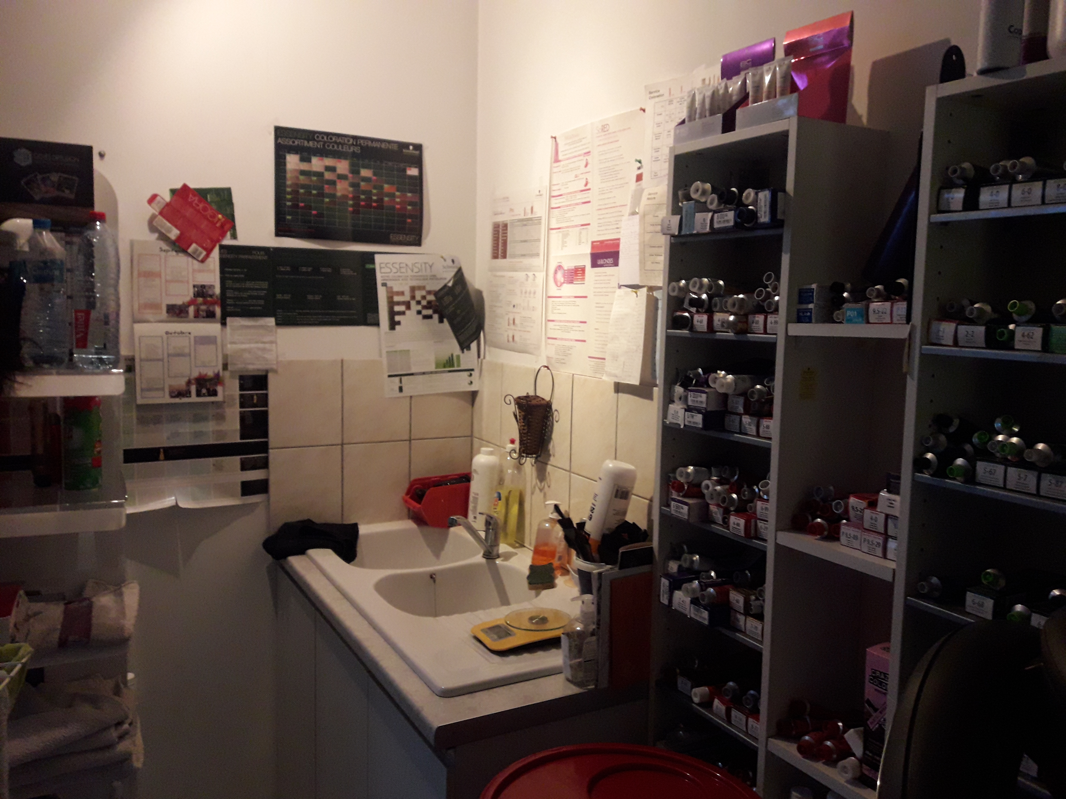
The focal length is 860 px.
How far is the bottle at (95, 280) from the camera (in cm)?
179.3
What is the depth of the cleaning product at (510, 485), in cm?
237.1
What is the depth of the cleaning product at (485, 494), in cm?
249.8
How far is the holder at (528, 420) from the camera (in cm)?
223.6
